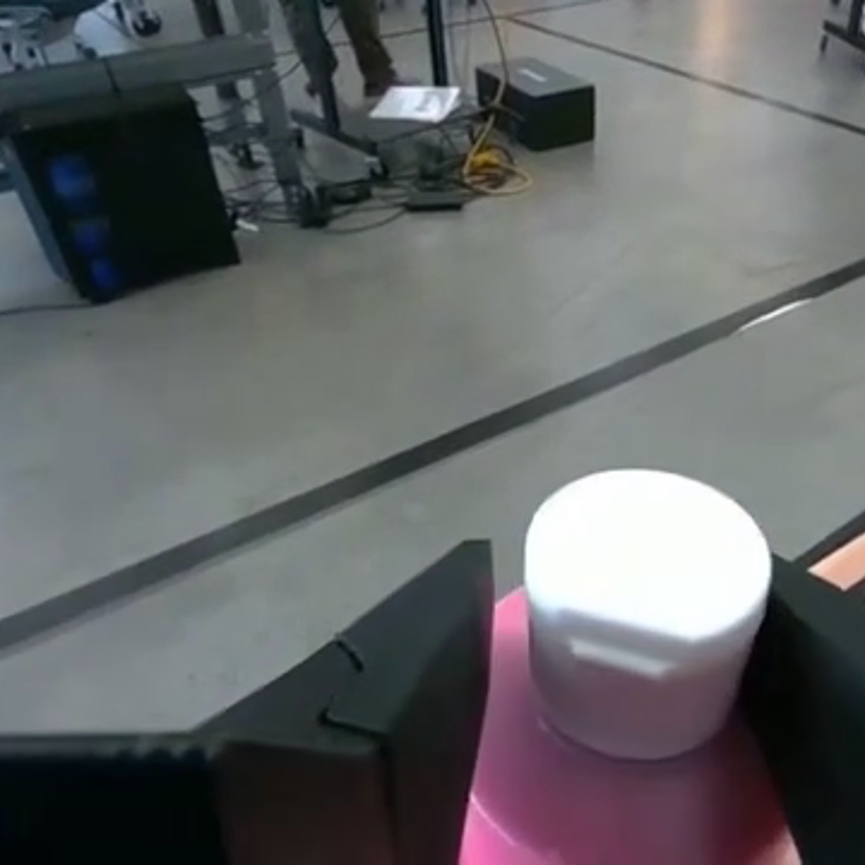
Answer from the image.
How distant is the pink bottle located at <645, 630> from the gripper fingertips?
approximately 31 mm

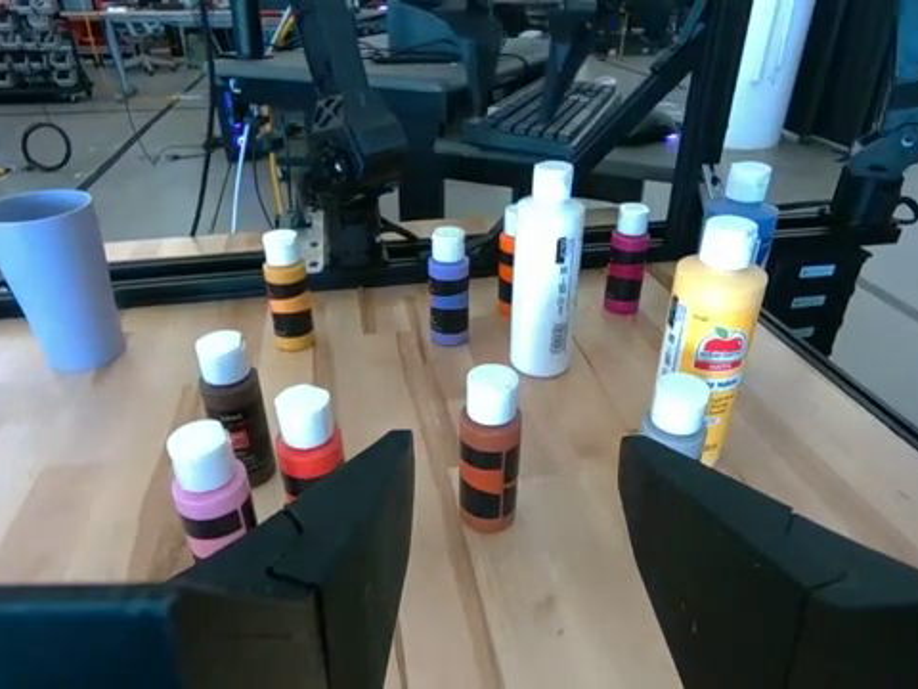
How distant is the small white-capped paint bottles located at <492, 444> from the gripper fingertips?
approximately 216 mm

